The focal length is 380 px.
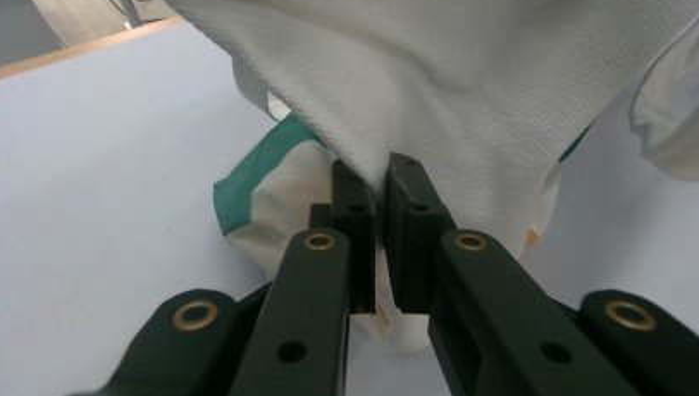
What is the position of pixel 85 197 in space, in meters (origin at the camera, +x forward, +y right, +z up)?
(0.234, -0.167, 0.001)

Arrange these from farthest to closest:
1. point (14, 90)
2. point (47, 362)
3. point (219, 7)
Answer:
point (14, 90)
point (47, 362)
point (219, 7)

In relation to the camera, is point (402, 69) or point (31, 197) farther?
point (31, 197)

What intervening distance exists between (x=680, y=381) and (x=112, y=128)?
324 millimetres

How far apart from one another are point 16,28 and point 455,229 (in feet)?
5.641

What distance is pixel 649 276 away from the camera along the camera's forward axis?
206 millimetres

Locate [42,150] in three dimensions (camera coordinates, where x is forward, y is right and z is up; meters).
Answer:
(0.259, -0.216, 0.033)

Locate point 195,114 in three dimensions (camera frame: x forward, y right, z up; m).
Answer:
(0.287, -0.119, 0.065)

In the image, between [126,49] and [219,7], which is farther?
[126,49]

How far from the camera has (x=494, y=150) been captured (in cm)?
12.2

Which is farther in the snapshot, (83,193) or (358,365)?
(83,193)

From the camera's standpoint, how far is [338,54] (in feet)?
0.343

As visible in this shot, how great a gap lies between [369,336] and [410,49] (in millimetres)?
133

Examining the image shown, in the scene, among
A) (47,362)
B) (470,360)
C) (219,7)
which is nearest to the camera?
(470,360)

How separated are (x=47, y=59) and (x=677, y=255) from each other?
51.3 centimetres

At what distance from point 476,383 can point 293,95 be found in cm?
7.7

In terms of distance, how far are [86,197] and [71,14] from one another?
2047 mm

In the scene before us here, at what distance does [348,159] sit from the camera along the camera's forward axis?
0.340 ft

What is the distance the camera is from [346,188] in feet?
0.314

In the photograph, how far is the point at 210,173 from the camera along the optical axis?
0.815ft

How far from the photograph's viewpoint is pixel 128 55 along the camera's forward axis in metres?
0.337

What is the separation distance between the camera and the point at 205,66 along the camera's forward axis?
0.330 meters

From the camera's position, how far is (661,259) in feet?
0.700
